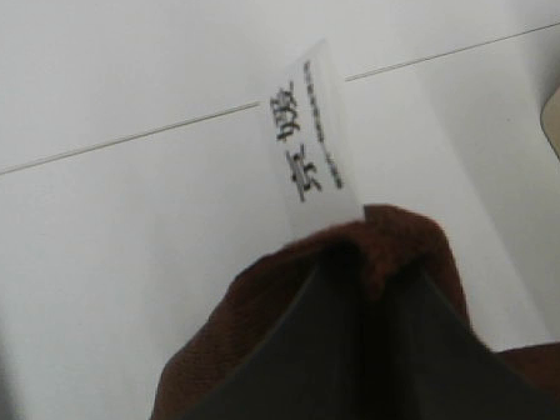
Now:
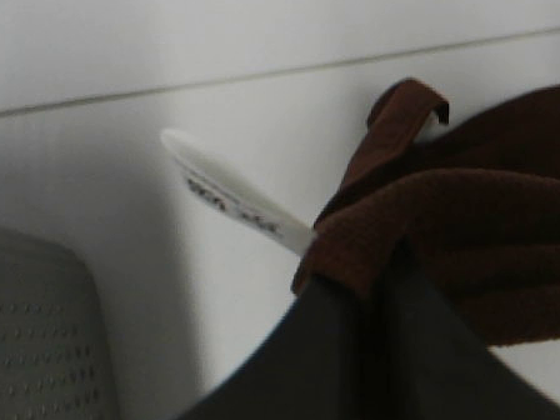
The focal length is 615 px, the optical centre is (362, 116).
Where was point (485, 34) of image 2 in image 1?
[209, 110]
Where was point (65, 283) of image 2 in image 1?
out of view
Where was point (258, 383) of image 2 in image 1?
on the gripper
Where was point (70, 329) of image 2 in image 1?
out of view
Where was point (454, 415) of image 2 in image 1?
on the gripper
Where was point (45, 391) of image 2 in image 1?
out of view
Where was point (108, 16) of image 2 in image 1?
out of view
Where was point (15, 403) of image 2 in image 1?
out of view
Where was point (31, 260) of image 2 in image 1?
out of view
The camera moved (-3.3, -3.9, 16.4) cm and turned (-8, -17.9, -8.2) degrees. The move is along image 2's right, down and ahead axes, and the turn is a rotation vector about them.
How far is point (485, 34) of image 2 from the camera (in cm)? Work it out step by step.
Same point in image 1: (209, 110)
Lens distortion: small
With the camera's turn undone = (209, 110) rotated by (8, 17.9, 8.2) degrees = (412, 16)
Parallax in x = 412 - 485 = -73 px
Pixels from centre = 412 - 362 = 50 px
Depth = (focal length * move right - pixels from centre * move ahead) / parallax = (615 * (-3.3) - 50 * 16.4) / (-73) = (-2029.5 - 820) / (-73) = -2849.5 / (-73) = 39.0 cm
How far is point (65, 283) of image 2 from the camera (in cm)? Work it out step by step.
Same point in image 1: out of view, so can't triangulate
Depth ~ 29.9 cm
